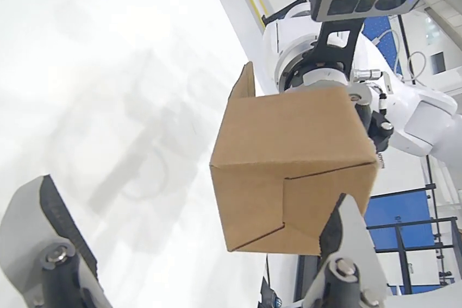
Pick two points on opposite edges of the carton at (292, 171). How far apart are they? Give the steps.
Physical size ≈ 10.8 cm
Opposite edges: (274, 253), (311, 89)
Size in the image = √((311 - 274)² + (253 - 89)²) = 168 px
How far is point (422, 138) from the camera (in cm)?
38.3
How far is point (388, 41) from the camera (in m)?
2.43
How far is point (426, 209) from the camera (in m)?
3.11
